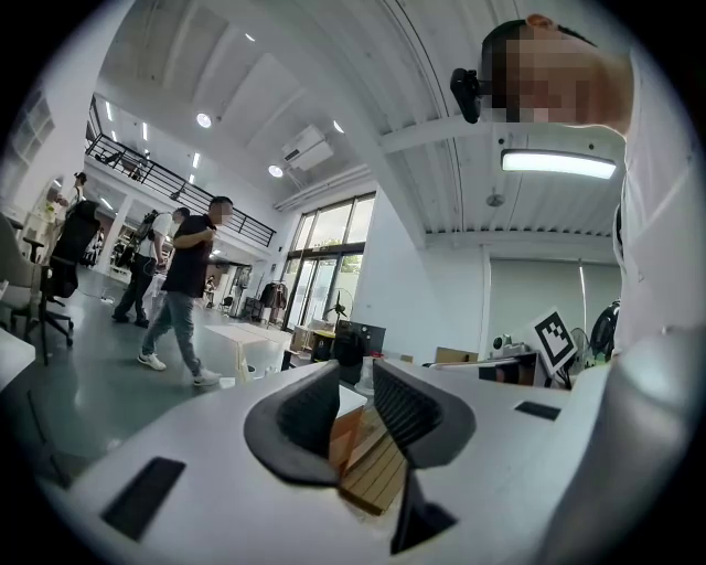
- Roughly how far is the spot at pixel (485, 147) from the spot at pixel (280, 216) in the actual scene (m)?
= 7.05
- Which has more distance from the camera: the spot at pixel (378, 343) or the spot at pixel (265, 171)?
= spot at pixel (265, 171)
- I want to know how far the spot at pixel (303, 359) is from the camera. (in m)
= 2.61
